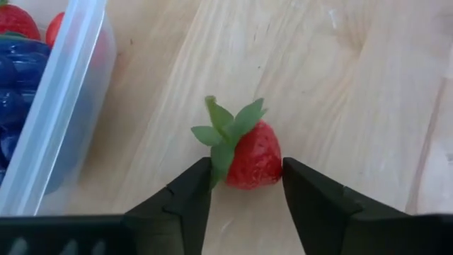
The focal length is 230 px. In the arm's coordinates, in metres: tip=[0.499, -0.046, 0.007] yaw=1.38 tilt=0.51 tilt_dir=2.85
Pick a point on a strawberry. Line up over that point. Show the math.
Strawberry: pixel (252, 153)
Where the gripper would land: (249, 169)
Gap right in the image ≈ 0.000 m
Gap up in the image ≈ 0.007 m
Image right, in the arm's axes = (cos(yaw), sin(yaw)) = (cos(1.38), sin(1.38)) = (0.190, 0.982)
Image up, in the arm's axes = (-sin(yaw), cos(yaw)) = (-0.982, 0.190)
Move = gap right × image right + gap up × image up = 0.000 × (0.190, 0.982) + 0.007 × (-0.982, 0.190) = (-0.007, 0.001) m
Goal = tip + move = (0.499, -0.046) + (-0.007, 0.001) = (0.492, -0.045) m
Distance to move = √((-0.007)² + 0.001²) = 0.007 m
Already lined up (within 0.02 m)? 0.007 < 0.02, so yes
